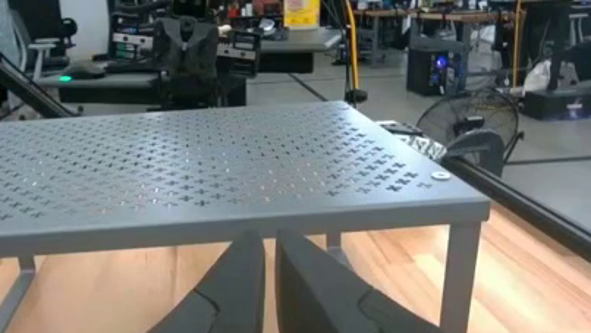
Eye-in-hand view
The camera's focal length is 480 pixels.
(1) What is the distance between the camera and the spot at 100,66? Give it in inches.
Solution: 47.7 in.
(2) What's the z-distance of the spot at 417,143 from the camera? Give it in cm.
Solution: 68.3 cm.
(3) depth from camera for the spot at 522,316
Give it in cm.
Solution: 40.9 cm.
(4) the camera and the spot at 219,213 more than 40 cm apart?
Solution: No.
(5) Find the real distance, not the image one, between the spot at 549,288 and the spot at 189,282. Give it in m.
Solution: 0.318 m.
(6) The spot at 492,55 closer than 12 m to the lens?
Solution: Yes.
